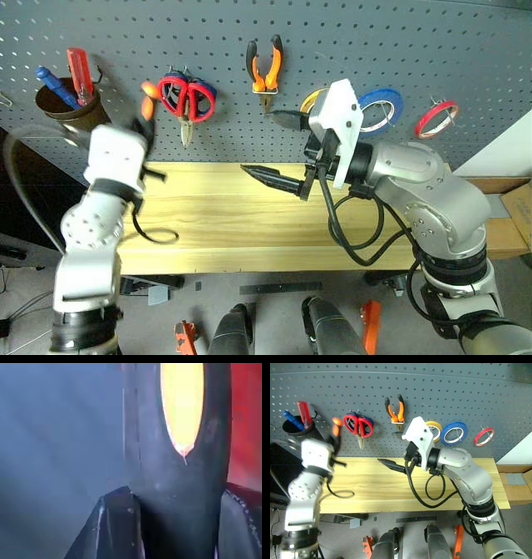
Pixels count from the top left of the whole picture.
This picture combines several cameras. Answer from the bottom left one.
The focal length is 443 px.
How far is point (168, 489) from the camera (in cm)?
8.9
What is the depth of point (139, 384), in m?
0.092
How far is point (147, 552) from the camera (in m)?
0.091
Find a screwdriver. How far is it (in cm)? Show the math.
Position in the image: (175, 448)
Endpoints: (131, 482), (226, 481)
Apparent size = sqrt((226 - 131)**2 + (482 - 481)**2) = 95 px
Physical size ~ 2.0 cm
Distance from the camera = focal length * physical size / apparent size = 443 * 2.0 / 95 = 9.3 cm
